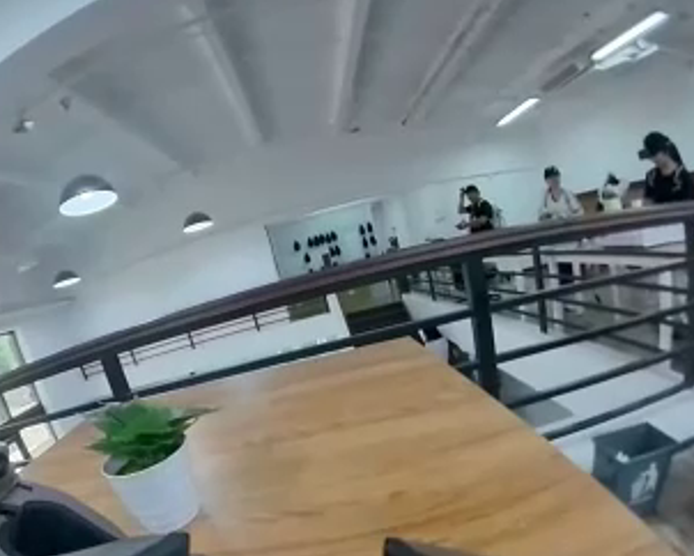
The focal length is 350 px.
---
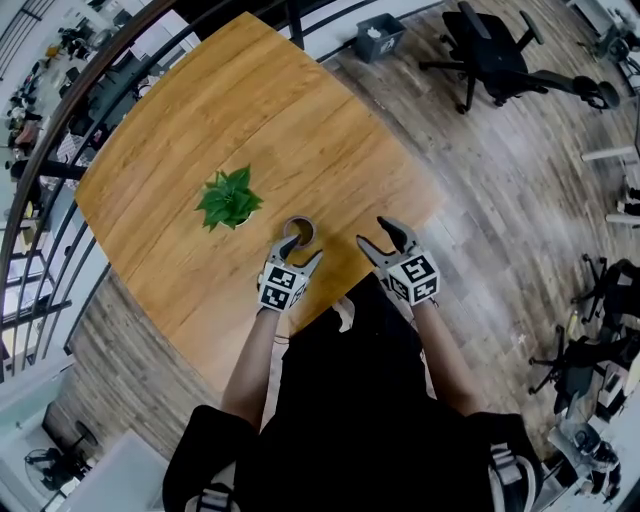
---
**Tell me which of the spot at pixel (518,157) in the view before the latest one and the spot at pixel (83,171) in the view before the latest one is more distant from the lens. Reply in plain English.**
The spot at pixel (518,157) in the view before the latest one is farther.

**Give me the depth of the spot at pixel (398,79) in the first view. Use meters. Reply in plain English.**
That's 5.33m.

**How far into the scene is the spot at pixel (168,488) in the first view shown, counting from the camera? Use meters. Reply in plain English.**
It's about 0.30m away.

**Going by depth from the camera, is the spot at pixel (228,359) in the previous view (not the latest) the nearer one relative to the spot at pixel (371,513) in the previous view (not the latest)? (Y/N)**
N

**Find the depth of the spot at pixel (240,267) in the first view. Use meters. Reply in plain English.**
6.21m or so.

